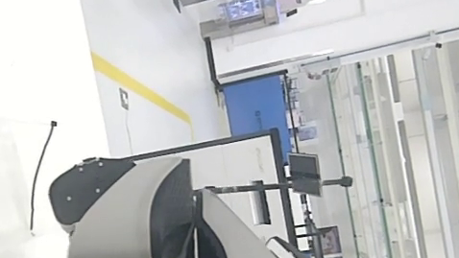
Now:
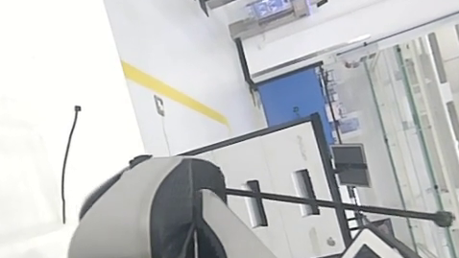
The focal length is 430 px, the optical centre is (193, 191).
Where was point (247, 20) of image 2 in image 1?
[218, 21]
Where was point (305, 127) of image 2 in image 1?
[265, 139]
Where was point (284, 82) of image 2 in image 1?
[249, 85]
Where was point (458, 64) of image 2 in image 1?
[411, 86]
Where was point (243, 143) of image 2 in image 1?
[208, 148]
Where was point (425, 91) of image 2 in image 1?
[380, 108]
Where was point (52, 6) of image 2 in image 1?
[33, 15]
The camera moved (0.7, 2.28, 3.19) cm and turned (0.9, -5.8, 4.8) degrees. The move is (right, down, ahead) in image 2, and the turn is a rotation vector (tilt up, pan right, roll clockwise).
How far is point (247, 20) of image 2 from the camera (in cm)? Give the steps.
In image 1: (218, 21)
Lens distortion: small
Without the rotation = (218, 21) rotated by (-0.9, 5.8, -4.8) degrees = (248, 24)
Disparity in y = 24 - 20 = 4 px, too small to triangulate
Estimated depth ≈ 426.8 cm
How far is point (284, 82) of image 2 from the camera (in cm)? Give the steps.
In image 1: (249, 85)
Lens distortion: small
Without the rotation = (249, 85) rotated by (-0.9, 5.8, -4.8) degrees = (285, 84)
Disparity in y = 84 - 82 = 2 px, too small to triangulate
Estimated depth ≈ 428.5 cm
